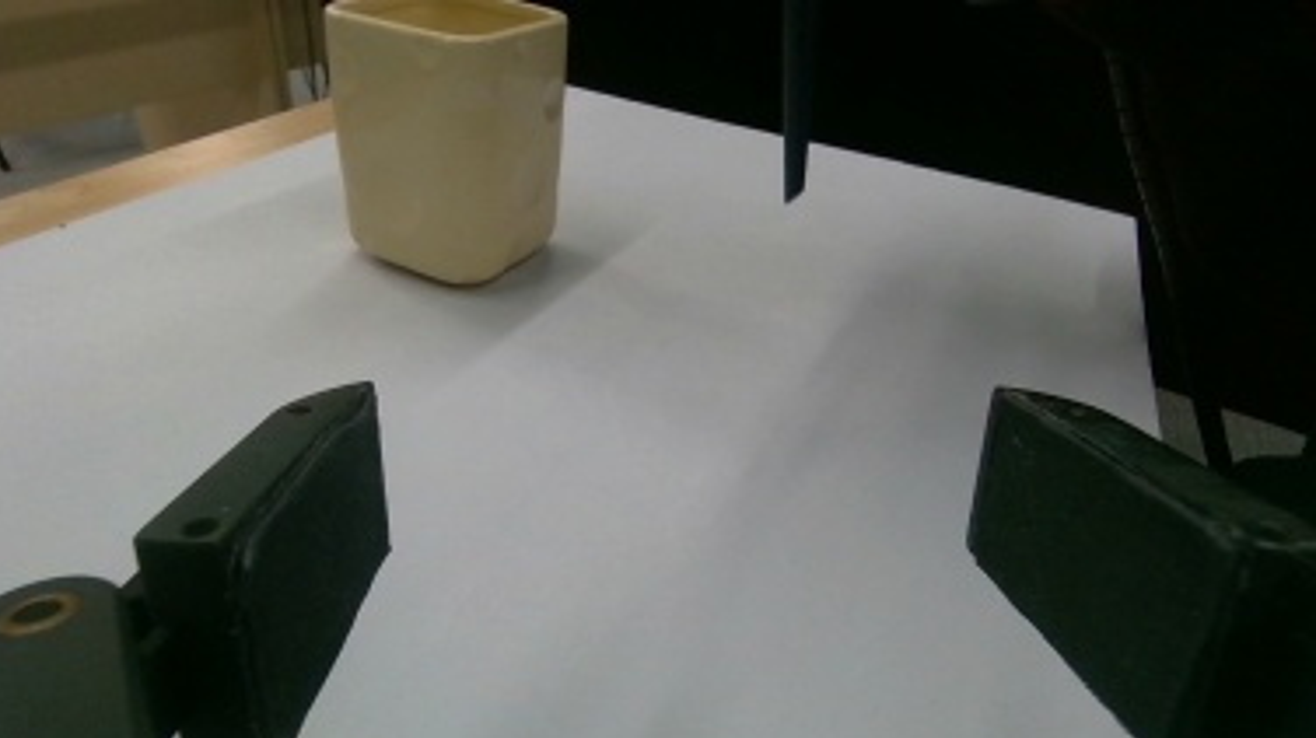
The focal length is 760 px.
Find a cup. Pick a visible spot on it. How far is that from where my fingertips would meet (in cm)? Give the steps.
Where the fingertips would meet: pixel (670, 462), depth ≈ 11.2 cm
Cup: pixel (442, 131), depth ≈ 30.7 cm
Forward = object depth − fingertip depth = 30.7 − 11.2 = 19.5 cm
Right of the fingertips ≈ -7.4 cm
Down from the fingertips ≈ -12.3 cm
Straight-line distance = √(forward² + right² + down²) = √(19.5² + (-7.4)² + (-12.3)²) = 24.2 cm
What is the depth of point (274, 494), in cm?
7.3
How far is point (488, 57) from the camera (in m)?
0.29
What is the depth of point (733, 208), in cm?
45.1
